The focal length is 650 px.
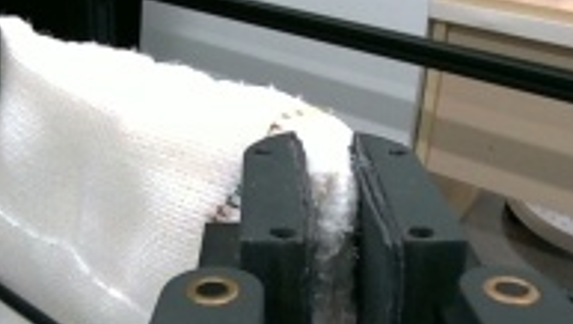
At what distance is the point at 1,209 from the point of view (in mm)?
173

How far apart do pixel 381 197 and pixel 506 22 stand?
1237 millimetres

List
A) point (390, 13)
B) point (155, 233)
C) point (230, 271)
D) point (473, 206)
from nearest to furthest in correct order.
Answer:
point (230, 271), point (155, 233), point (390, 13), point (473, 206)

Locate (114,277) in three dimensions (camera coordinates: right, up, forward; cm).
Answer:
(-4.0, -2.7, 15.0)

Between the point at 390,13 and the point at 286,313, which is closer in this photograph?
the point at 286,313

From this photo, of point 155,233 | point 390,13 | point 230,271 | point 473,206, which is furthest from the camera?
point 473,206

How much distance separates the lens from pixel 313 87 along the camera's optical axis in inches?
60.65

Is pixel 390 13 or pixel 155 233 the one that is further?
pixel 390 13

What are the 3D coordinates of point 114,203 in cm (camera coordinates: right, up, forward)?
(-3.8, -0.9, 14.3)

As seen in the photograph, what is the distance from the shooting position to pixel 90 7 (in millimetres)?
1450

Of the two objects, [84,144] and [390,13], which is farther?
[390,13]

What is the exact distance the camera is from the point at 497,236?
6.034 feet

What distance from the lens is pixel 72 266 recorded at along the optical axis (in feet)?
0.536

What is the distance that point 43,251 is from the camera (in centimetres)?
17.0

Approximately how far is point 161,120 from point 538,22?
1.194 m

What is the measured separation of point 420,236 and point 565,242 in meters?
1.780

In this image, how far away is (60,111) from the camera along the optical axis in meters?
0.156

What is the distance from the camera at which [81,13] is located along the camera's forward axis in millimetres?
1457

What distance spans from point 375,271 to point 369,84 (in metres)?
1.393

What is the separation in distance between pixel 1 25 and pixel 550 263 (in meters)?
1.776

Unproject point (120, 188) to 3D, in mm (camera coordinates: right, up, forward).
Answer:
(-36, -6, 140)

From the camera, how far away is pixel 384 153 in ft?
0.332

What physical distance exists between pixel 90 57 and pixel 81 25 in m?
1.411
